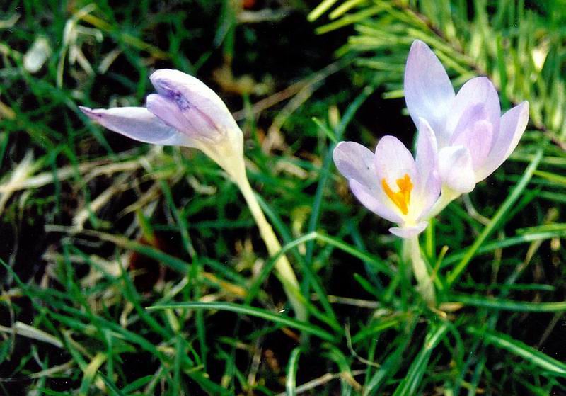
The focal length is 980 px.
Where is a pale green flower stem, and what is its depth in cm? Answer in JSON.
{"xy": [266, 231], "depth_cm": 29.7}
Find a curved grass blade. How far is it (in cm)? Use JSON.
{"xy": [251, 312], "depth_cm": 28.6}
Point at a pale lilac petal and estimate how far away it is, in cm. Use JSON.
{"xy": [137, 125], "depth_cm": 26.6}
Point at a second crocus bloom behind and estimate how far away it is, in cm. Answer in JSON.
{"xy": [460, 122], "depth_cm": 24.8}
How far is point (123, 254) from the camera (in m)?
0.357
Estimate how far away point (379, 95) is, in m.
0.387
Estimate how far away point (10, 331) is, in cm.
33.1
